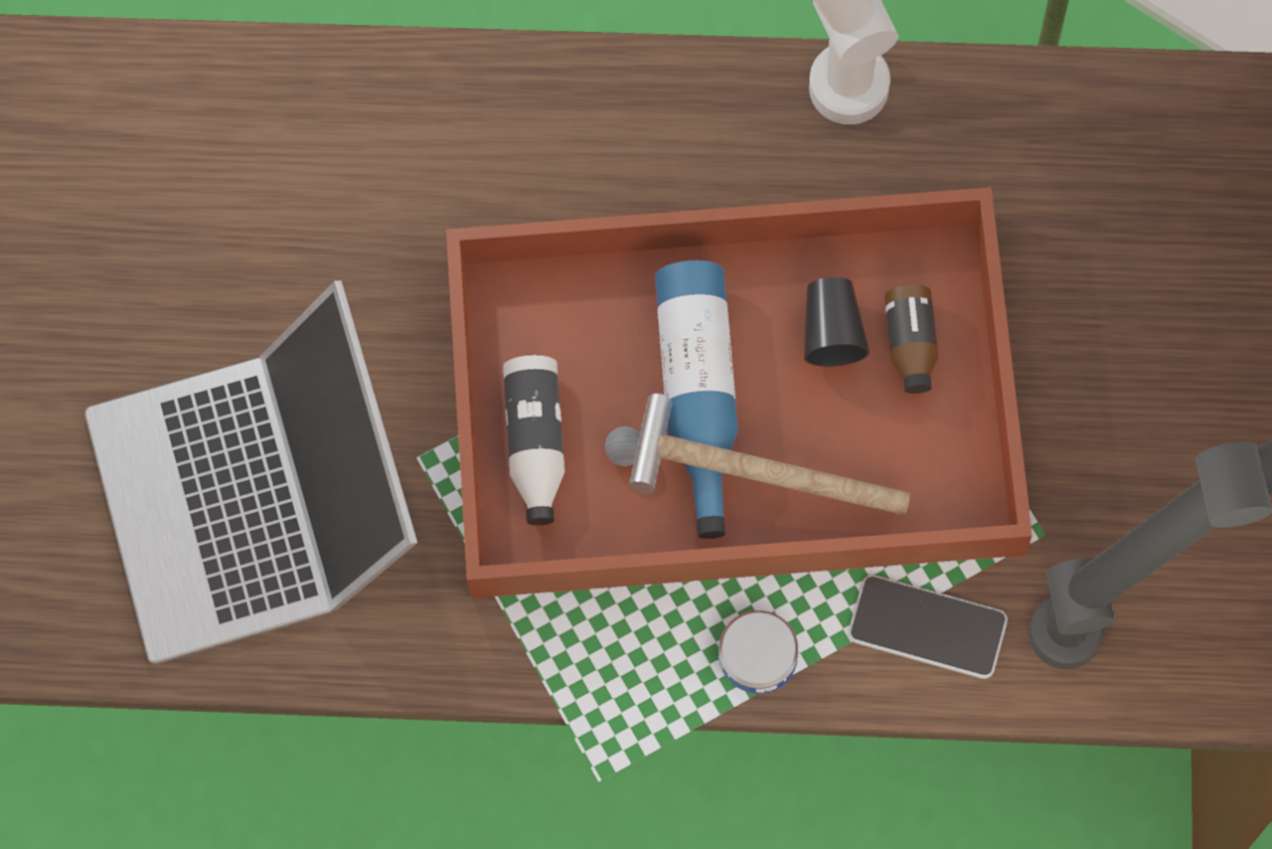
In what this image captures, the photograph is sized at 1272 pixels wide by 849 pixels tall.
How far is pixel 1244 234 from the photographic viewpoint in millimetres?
3570

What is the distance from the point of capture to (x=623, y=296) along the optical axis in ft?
11.681

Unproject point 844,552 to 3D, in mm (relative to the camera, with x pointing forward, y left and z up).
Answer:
(3393, -221, -135)

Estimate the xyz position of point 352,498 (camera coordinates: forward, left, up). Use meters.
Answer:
(3.394, 0.301, -0.079)

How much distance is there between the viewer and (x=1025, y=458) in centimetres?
349.3

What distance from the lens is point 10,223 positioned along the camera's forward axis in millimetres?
3609

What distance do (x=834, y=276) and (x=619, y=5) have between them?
1.153 m

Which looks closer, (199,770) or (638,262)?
(638,262)

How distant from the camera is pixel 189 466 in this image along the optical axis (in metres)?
3.498

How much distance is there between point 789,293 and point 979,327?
0.213 meters

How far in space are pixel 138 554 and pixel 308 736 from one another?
85.4cm

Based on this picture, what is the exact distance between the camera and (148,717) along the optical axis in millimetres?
4284

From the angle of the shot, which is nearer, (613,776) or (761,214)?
(761,214)

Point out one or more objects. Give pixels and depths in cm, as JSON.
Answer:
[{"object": "phone", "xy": [927, 626], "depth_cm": 342.7}, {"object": "bottle", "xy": [534, 432], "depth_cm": 345.0}]

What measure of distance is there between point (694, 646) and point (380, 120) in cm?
71.2

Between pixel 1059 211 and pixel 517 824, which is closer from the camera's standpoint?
pixel 1059 211

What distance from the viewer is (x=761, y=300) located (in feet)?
11.663

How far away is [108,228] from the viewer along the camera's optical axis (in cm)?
360.4
